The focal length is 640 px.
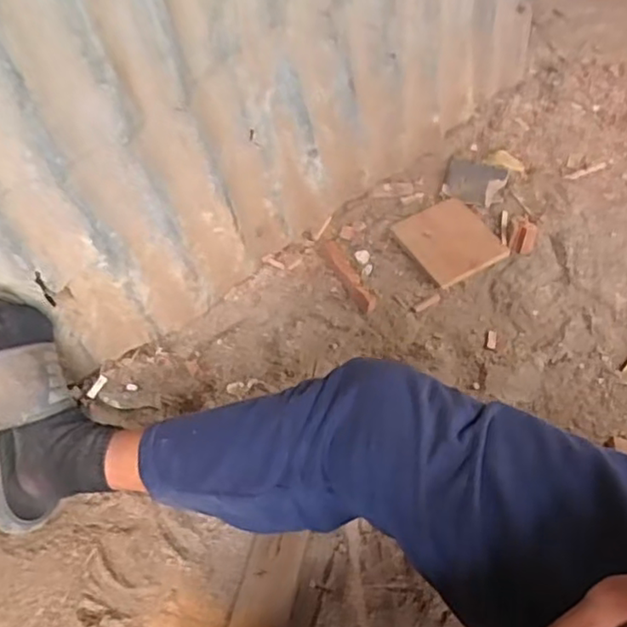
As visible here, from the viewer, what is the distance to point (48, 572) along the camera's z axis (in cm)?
72.4

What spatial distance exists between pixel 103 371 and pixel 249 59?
1.403 ft

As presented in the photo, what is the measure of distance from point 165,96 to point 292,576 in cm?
52.3

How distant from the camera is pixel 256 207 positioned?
900mm

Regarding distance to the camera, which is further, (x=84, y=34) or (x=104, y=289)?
(x=104, y=289)

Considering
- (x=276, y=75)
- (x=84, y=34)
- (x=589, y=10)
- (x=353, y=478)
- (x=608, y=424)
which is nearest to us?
(x=353, y=478)

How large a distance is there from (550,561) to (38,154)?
59.7 cm

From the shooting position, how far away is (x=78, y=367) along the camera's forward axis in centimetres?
83.4

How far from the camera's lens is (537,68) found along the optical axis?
117.4 cm

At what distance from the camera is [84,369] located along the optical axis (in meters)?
0.839

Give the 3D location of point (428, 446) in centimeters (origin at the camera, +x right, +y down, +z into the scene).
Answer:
(8.9, 10.2, 46.7)

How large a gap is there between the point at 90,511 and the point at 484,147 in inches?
32.34

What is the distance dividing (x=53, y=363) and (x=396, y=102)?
60.0 cm

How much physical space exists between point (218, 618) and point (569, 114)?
0.971m

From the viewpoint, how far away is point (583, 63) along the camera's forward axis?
3.894 ft

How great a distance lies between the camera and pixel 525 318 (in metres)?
0.871

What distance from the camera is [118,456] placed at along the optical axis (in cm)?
70.1

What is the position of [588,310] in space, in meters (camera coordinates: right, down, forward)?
(0.393, -0.003, 0.864)

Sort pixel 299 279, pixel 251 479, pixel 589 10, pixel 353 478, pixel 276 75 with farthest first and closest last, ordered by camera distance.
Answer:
1. pixel 589 10
2. pixel 299 279
3. pixel 276 75
4. pixel 251 479
5. pixel 353 478

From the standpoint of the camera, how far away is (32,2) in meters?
0.613

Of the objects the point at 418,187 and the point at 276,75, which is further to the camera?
the point at 418,187

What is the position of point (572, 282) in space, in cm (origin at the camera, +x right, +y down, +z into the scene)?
(38.6, -4.3, 90.3)

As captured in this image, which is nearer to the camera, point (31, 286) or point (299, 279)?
point (31, 286)
